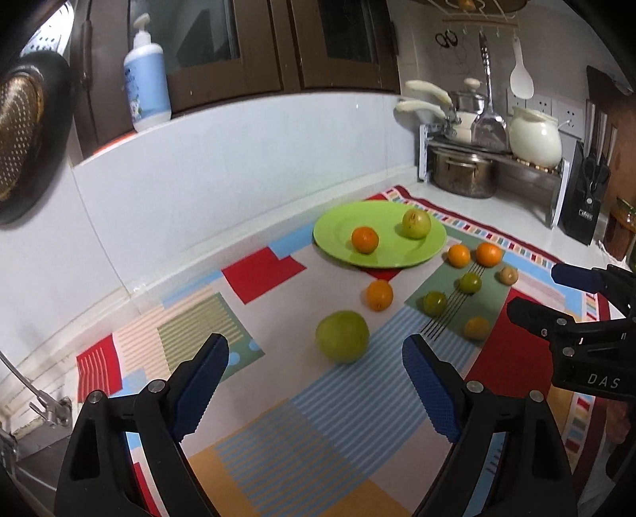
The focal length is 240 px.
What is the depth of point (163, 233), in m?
0.294
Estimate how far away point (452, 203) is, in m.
0.496
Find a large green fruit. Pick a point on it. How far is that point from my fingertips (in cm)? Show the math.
Where the fingertips would meet: at (314, 333), depth ≈ 13.1 cm
Large green fruit: at (342, 336), depth ≈ 20.1 cm
Forward = object depth - fingertip depth = 20.1 - 13.1 = 7.0 cm
Right of the fingertips ≈ 2.3 cm
Down from the fingertips ≈ 2.2 cm
Total distance = sqrt(forward^2 + right^2 + down^2) = sqrt(7.0^2 + 2.3^2 + 2.2^2) = 7.7 cm
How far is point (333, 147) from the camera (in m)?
0.420
